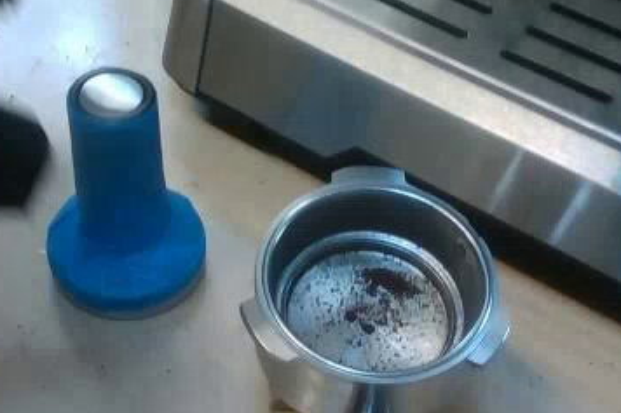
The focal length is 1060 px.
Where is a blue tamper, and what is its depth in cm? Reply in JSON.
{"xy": [128, 244], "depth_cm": 32.3}
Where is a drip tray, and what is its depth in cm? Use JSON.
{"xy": [484, 30], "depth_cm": 33.6}
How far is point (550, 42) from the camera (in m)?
0.332
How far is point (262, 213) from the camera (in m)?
0.363
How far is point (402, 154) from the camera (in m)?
0.336
